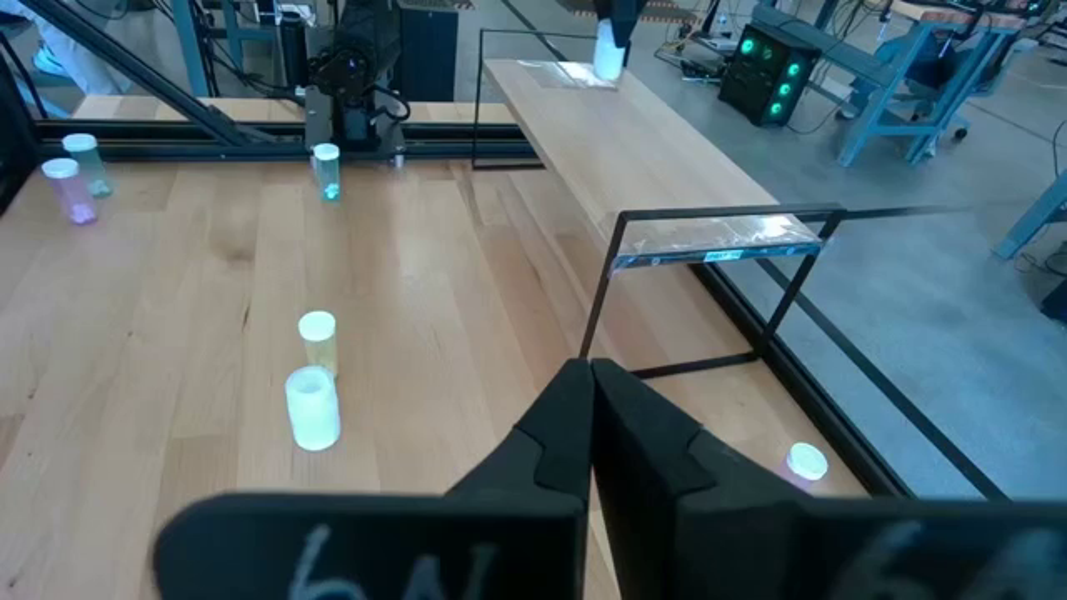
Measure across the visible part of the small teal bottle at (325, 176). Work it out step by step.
Real size: about 6.7 cm
Edges: (325, 144), (325, 200)
Size in the image = 200 - 144 = 56 px
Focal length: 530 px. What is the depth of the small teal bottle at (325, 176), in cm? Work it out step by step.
Distance from the camera = focal length * real size / size in the image = 530 * 6.7 / 56 = 63.4 cm
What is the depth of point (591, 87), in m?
0.650
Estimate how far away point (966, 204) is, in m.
3.147
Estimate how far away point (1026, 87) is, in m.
4.452
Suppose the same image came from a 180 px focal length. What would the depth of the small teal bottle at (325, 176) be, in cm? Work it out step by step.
Distance from the camera = focal length * real size / size in the image = 180 * 6.7 / 56 = 21.5 cm
